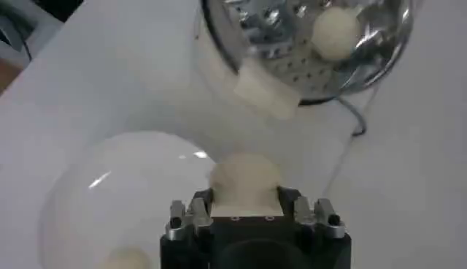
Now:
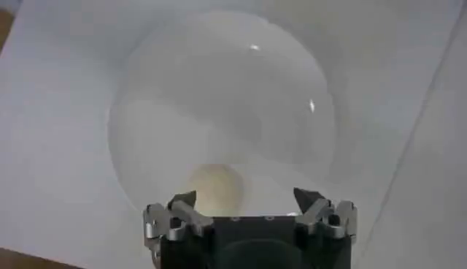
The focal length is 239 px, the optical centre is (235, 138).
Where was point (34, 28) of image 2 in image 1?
[1, 123]
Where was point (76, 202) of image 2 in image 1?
out of view
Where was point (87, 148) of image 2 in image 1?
[18, 224]
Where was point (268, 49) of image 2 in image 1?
[189, 162]
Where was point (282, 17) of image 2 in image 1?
[207, 136]
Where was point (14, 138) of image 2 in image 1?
out of view
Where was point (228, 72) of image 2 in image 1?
[156, 174]
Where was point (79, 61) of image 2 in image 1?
[33, 151]
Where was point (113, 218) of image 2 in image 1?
out of view
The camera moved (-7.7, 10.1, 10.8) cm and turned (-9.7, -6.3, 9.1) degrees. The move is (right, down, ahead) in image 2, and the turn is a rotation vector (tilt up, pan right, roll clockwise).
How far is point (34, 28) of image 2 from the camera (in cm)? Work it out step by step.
Same point in image 1: (1, 123)
Lens distortion: small
With the camera's turn undone = (1, 123) rotated by (9.7, 6.3, -9.1) degrees = (43, 118)
Parallax in y = 118 - 28 = 90 px
Pixels from centre = 118 - 138 = -20 px
Depth = (focal length · move down - pixels from centre · move ahead) / parallax = (239 · 10.1 - (-20) · 10.8) / 90 = (2413.9 - (-216)) / 90 = 2629.9 / 90 = 29.2 cm
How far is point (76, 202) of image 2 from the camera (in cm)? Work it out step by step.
Same point in image 1: out of view, so can't triangulate
Depth ≈ 31.3 cm
